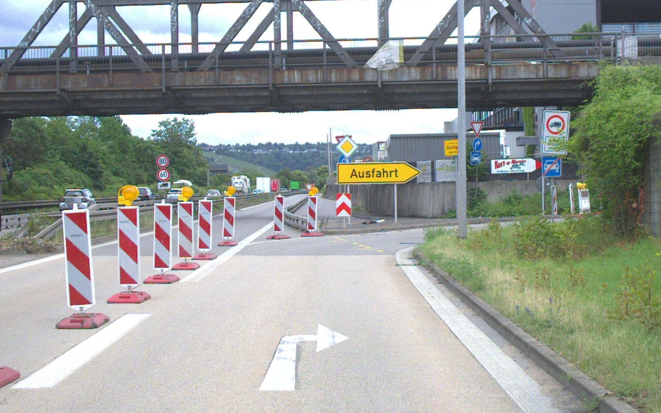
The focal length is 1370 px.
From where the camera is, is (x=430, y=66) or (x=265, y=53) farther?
(x=265, y=53)

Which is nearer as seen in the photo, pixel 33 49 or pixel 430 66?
pixel 430 66

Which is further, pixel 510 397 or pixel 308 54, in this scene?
pixel 308 54

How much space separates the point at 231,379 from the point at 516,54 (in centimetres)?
5873

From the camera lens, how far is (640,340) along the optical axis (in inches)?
457

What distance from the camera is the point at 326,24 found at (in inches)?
2587

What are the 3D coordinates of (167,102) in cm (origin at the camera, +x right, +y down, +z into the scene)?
(-791, -499, 6642)

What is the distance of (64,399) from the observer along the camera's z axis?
9897 millimetres

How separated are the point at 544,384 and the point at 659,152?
1677 centimetres

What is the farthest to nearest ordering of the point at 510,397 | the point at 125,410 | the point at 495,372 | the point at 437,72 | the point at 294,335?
the point at 437,72, the point at 294,335, the point at 495,372, the point at 510,397, the point at 125,410

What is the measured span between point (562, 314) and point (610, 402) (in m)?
4.58

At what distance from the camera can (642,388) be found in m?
9.39

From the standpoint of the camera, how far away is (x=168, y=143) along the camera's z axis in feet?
208

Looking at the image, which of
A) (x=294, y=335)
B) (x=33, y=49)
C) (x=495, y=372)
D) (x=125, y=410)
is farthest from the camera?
(x=33, y=49)

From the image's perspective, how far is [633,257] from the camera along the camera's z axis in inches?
964

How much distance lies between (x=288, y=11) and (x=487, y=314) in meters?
50.7

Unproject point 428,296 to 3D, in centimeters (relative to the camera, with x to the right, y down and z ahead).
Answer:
(139, 126, 1940)

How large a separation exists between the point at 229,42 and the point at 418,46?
875cm

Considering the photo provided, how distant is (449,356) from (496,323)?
3104 mm

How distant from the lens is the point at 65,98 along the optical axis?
69073mm

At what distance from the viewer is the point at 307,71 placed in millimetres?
63267

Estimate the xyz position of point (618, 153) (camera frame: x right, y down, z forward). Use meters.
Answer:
(5.73, -1.06, 27.42)

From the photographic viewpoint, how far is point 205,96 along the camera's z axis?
224ft
